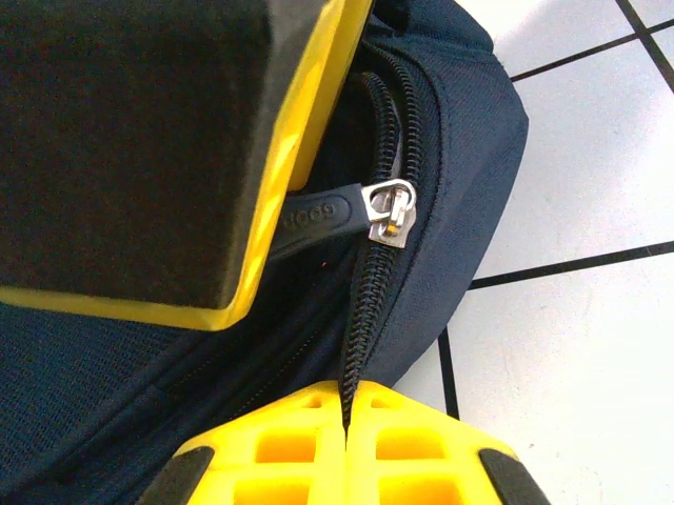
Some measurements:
- the silver zipper slider at [392, 214] distance from viewpoint: 92 mm
- point [271, 309] vs the black-and-yellow block at [138, 158] closest: The black-and-yellow block at [138, 158]
- deeper object, point [532, 420] vs point [385, 278]: Point [532, 420]
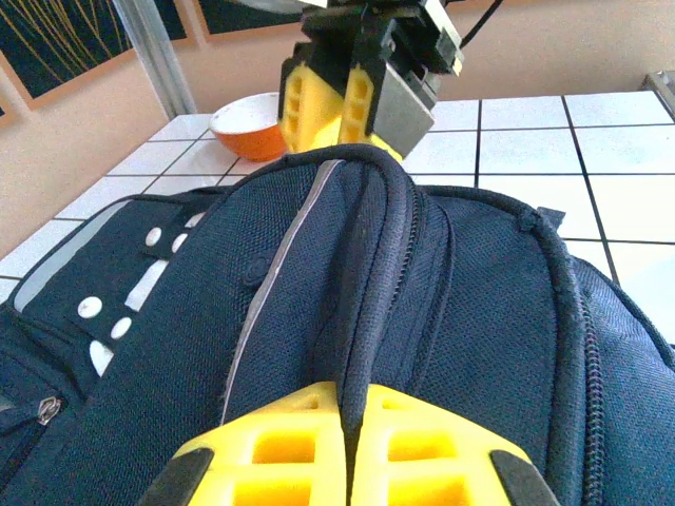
- point [19, 106] distance from viewpoint: 511 mm
- point [335, 173] vs point [430, 166] closest: Point [335, 173]
- deeper object, point [360, 310] vs point [562, 173]: Point [562, 173]
